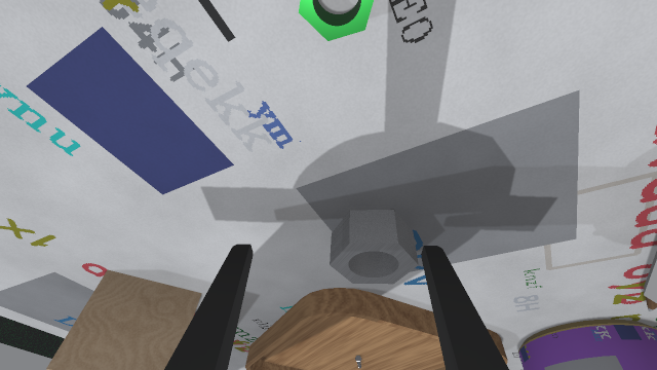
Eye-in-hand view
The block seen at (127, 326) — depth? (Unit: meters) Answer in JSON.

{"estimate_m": 0.171}

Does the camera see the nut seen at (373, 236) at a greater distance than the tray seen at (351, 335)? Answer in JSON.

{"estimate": false}

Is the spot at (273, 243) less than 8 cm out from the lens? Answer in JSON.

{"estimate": false}

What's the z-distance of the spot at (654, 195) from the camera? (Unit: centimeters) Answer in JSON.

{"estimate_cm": 11.8}

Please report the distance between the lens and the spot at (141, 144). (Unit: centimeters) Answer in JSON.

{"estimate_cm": 11.4}

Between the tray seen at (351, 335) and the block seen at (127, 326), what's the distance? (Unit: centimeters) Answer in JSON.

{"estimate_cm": 14.1}

